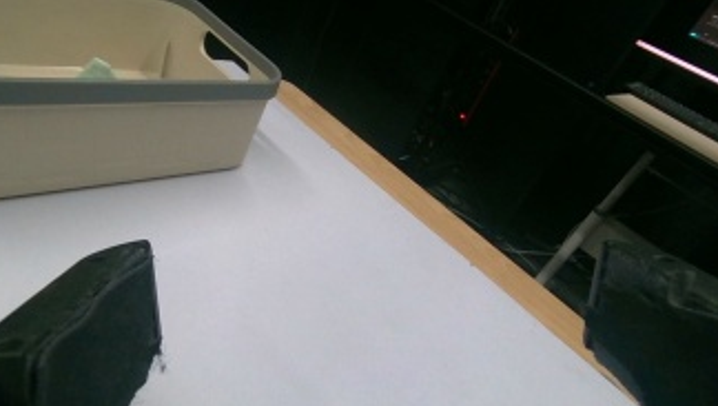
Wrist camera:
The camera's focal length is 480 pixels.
The bin @ 65,129 or point 490,171: which one is nearer the camera? Tell me briefly.
Answer:
Going with the bin @ 65,129.
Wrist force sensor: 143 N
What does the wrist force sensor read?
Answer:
The wrist force sensor reads 143 N.
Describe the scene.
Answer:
A cream container with a grey rim sits on a white surface with a wooden edge, and something pale green is inside it. Two dark gripper fingers reach in from the bottom corners. The background is dark, with a keyboard, a glowing strip and a small red light on the right.
Distance of point 1,196 from the lens? Tell me briefly.
Answer:
Maybe 28.7 centimetres.
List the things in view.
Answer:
There is a cream container with a pale green item in it, a white tabletop with a wooden edge, two dark gripper fingers, a keyboard, a glowing strip and a red light.
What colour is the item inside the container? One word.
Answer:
Green
